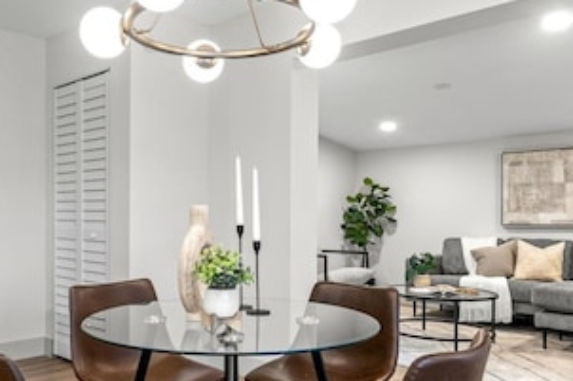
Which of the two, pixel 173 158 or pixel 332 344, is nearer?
pixel 332 344

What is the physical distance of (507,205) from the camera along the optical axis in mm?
7283

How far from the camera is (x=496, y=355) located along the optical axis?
481cm

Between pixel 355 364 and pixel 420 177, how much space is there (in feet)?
19.9

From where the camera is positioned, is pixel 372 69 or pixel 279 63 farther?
pixel 372 69

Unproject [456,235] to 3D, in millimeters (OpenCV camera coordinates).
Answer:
(2171, 607, 7781)

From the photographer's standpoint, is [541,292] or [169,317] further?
[541,292]

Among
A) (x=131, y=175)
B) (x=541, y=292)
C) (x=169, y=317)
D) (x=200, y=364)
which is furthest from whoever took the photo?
(x=541, y=292)

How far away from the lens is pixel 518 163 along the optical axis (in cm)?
723

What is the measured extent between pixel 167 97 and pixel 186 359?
6.78 ft

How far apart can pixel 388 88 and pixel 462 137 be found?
1.86 metres

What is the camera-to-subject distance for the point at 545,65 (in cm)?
529

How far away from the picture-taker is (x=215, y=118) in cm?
418

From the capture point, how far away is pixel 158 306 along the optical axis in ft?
7.53

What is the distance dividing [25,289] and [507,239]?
17.5ft

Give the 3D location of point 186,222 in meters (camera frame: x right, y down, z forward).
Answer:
(-0.71, 0.23, 4.02)

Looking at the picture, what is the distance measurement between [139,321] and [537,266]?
530cm

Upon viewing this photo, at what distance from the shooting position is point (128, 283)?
8.39ft

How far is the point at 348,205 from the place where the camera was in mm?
8630

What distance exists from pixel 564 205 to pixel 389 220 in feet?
7.45

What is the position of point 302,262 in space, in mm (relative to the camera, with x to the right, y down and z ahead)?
(90, 472, 3762)

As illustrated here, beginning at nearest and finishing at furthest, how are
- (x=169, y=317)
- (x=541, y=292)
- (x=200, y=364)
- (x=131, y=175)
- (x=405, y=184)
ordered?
(x=169, y=317) < (x=200, y=364) < (x=131, y=175) < (x=541, y=292) < (x=405, y=184)

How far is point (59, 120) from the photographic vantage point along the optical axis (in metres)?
4.37
